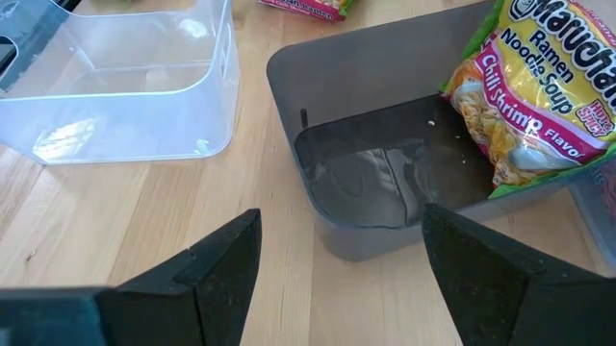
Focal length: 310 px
**is the grey bin at pixel (386, 144) right of my fingertips? Format: JSON**
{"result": true}

**To get to the grey bin at pixel (386, 144), must the Chili Shrimp packet move right or left in the picture? Format: JSON**
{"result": "left"}

**What's the vertical direction in the image for the gripper to approach the Chili Shrimp packet? Format: JSON**
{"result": "up"}

